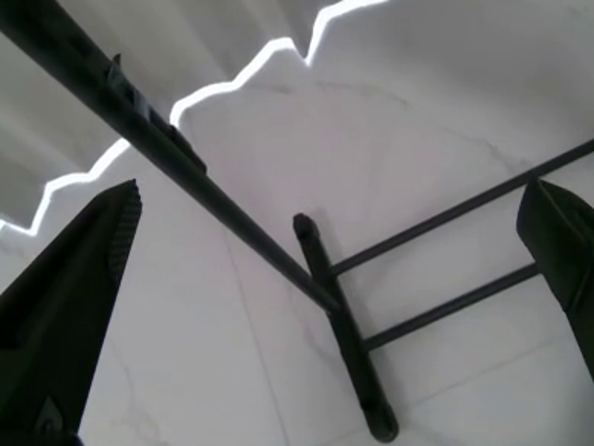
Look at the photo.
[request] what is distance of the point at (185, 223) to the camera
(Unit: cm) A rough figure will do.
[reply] Roughly 104 cm.
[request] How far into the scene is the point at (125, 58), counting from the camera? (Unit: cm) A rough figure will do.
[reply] It's 102 cm away.
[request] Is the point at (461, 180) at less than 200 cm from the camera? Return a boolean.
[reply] True
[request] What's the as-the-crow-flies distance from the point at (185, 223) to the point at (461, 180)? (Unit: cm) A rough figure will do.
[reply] Roughly 55 cm in a straight line.
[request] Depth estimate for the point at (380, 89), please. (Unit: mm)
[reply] Approximately 1010 mm.
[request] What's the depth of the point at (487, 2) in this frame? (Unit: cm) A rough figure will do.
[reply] Around 102 cm.
